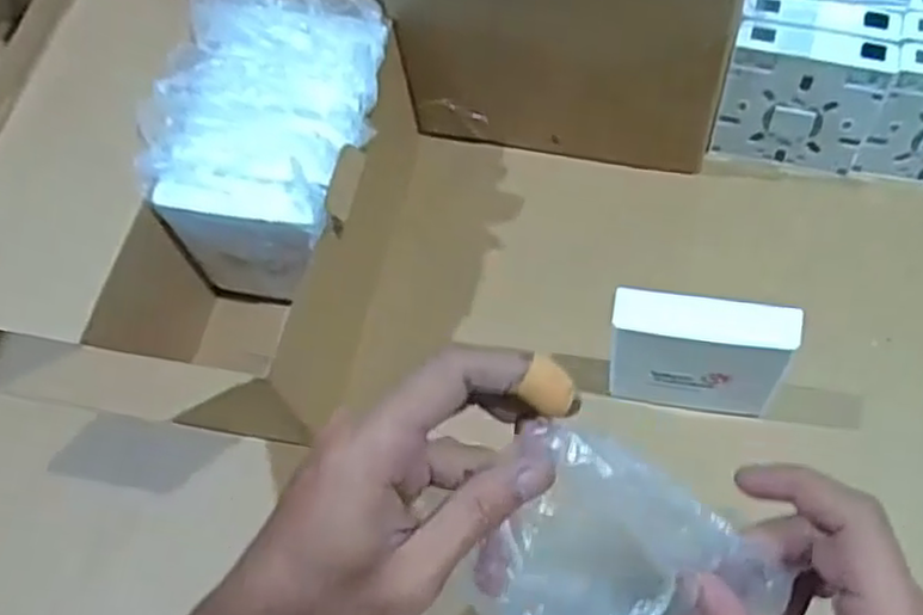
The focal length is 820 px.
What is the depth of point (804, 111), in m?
0.464
